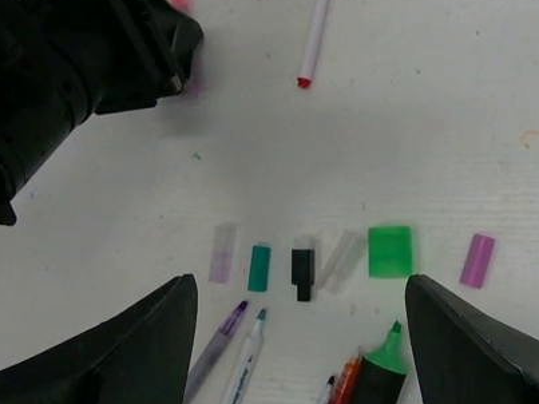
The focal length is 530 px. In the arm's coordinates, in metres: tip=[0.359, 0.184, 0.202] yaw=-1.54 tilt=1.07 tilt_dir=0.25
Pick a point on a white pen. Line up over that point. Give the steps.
White pen: at (242, 373)
Spot straight below the gripper: (413, 275)
Offset right in the picture: about -0.115 m
Offset up in the picture: about -0.064 m
Picture right, in the arm's axes = (cos(yaw), sin(yaw)) = (cos(-1.54), sin(-1.54)) = (0.031, -1.000)
Picture up, in the arm's axes = (-sin(yaw), cos(yaw)) = (1.000, 0.031)
Move = offset right * picture right + offset up * picture up = -0.115 * (0.031, -1.000) + (-0.064) * (1.000, 0.031) = (-0.068, 0.113) m
Target = tip + move = (0.359, 0.184) + (-0.068, 0.113) = (0.291, 0.297) m
Length of the move = sqrt((-0.068)^2 + 0.113^2) = 0.132 m
Lined up before the move (within 0.02 m)? 0.132 >= 0.02, so no
